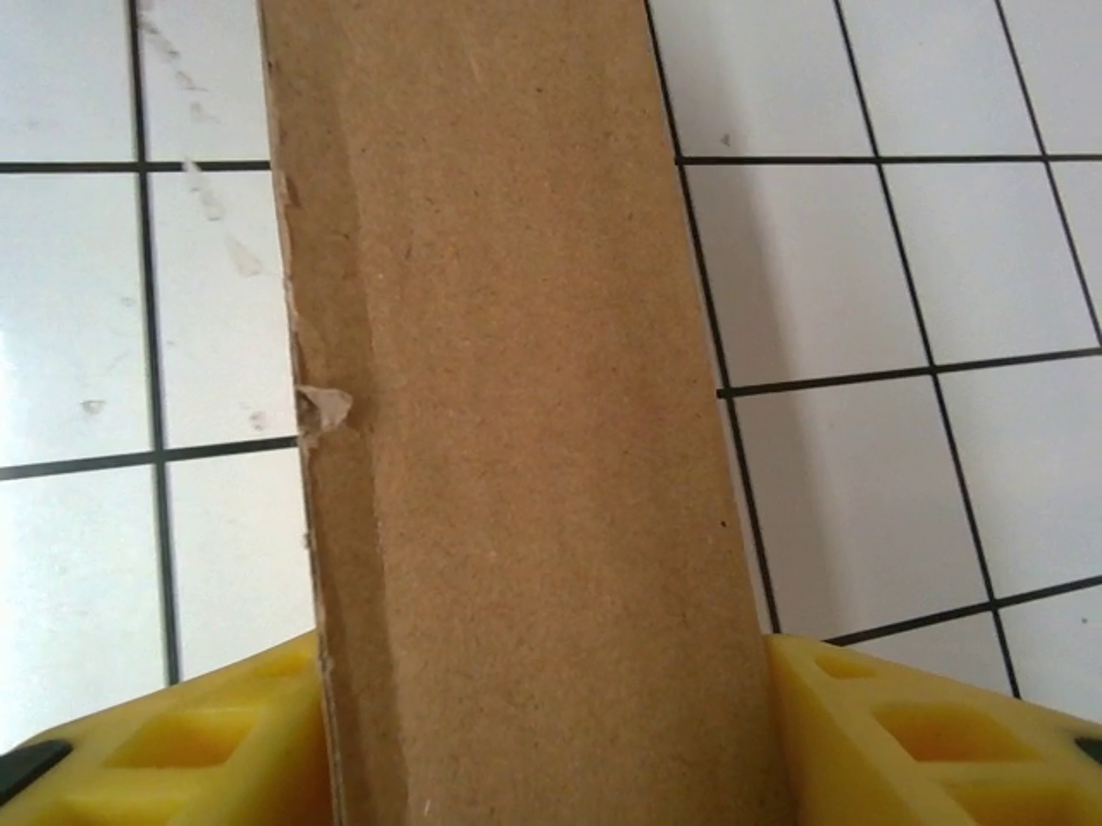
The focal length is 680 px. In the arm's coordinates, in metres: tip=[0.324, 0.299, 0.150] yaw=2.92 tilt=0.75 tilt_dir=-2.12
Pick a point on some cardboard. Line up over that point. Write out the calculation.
Cardboard: pixel (544, 658)
Spot straight below the gripper: (565, 671)
Error right in the image: about -0.009 m
Error up in the image: about 0.005 m
Image right, in the arm's axes = (cos(yaw), sin(yaw)) = (cos(2.92), sin(2.92)) = (-0.976, 0.220)
Image up, in the arm's axes = (-sin(yaw), cos(yaw)) = (-0.220, -0.976)
Move = error right * image right + error up * image up = -0.009 * (-0.976, 0.220) + 0.005 * (-0.220, -0.976) = (0.008, -0.007) m
Target = tip + move = (0.324, 0.299) + (0.008, -0.007) = (0.332, 0.292) m
Length of the move = sqrt(0.008^2 + (-0.007)^2) = 0.011 m
Lined up already (within 0.02 m)? 0.011 < 0.02, so yes
